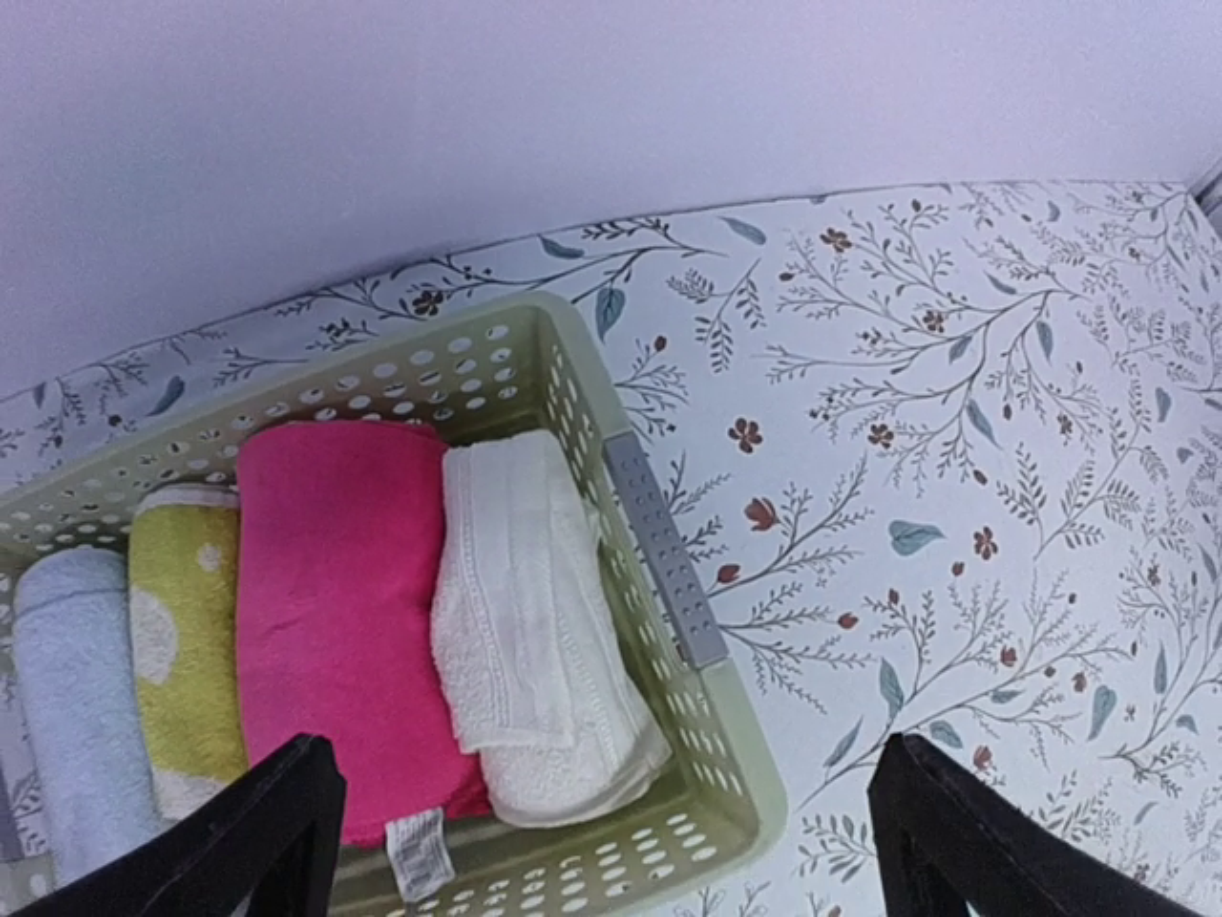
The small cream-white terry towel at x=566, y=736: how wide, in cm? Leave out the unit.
6.2
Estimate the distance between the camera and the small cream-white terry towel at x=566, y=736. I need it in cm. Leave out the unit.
20.1
